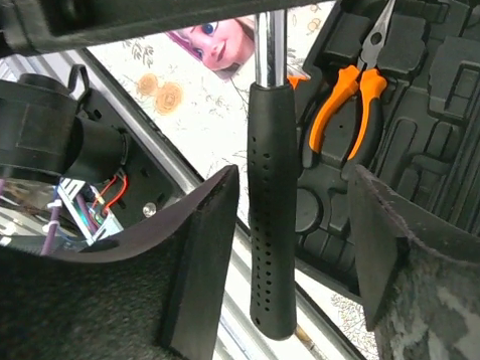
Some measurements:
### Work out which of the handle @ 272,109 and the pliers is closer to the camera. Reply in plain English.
Pretty sure it's the handle.

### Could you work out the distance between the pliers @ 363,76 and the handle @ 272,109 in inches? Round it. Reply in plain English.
Straight line: 8 inches.

